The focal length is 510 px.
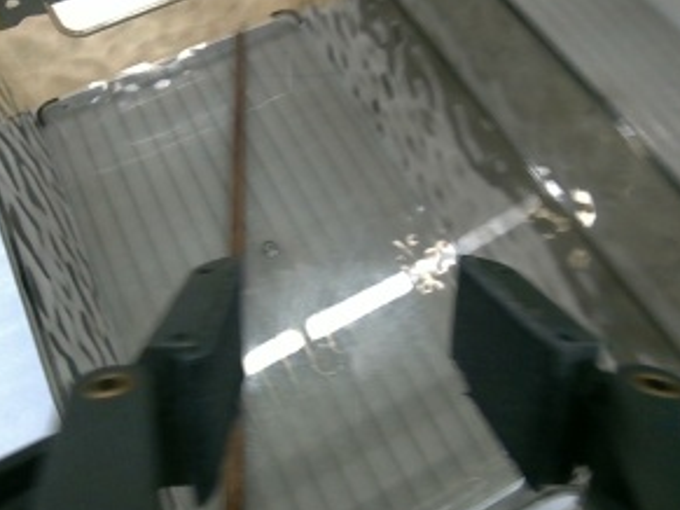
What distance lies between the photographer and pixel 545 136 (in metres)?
0.201

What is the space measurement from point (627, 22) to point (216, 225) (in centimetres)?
25.5

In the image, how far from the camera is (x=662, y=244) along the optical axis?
17.4 centimetres

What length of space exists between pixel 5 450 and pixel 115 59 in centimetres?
18.9

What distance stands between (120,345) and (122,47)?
0.152 meters

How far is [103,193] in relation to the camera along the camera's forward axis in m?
0.232

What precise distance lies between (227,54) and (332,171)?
9.2 centimetres

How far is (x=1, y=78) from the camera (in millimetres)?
215

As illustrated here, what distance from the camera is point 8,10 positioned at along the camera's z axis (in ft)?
0.683

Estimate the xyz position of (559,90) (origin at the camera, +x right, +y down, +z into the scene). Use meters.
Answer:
(0.077, -0.058, 0.185)

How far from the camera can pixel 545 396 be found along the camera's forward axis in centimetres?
7.5

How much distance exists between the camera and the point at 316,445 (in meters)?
0.194

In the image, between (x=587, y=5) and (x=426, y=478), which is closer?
(x=426, y=478)

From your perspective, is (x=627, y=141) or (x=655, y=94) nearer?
(x=627, y=141)

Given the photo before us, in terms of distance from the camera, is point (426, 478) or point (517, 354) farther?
point (426, 478)

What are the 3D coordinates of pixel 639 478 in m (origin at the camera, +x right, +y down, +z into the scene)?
(0.031, 0.024, 0.055)

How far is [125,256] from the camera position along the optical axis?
8.68 inches

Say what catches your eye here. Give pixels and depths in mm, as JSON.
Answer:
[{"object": "thin brown wooden chopstick", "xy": [239, 190], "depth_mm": 237}]
